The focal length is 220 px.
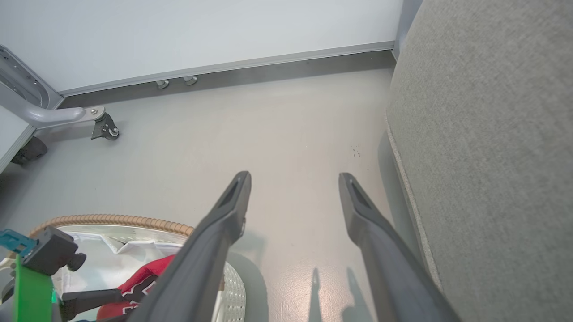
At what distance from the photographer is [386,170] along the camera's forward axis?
392mm

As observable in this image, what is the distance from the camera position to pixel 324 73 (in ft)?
1.883

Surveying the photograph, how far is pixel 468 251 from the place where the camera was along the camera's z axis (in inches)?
5.88

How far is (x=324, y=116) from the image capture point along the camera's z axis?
1.599ft

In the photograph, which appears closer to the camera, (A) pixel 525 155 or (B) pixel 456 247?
(A) pixel 525 155

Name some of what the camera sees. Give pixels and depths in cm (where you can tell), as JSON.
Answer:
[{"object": "floor", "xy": [268, 125], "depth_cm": 50.1}, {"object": "seat", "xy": [492, 134], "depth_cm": 12.7}, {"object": "pale wall", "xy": [201, 36], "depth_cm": 47.9}, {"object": "caster wheel", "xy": [105, 130], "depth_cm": 52.3}, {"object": "grey baseboard", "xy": [268, 67]}]

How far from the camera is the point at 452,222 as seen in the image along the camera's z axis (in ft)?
0.545

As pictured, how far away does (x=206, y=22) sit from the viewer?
1.494 feet

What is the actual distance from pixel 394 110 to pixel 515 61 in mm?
163

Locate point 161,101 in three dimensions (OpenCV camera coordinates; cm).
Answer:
(-35.3, -16.6, 62.0)

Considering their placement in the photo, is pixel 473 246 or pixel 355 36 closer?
pixel 473 246

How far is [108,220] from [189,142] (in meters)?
0.280

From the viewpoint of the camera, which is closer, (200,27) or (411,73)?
(411,73)

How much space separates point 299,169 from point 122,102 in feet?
1.973

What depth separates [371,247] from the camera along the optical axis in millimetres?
72

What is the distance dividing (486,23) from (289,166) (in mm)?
337

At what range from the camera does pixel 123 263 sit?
1.000 ft

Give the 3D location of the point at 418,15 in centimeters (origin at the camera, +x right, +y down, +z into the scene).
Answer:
(13.8, -15.0, 22.3)
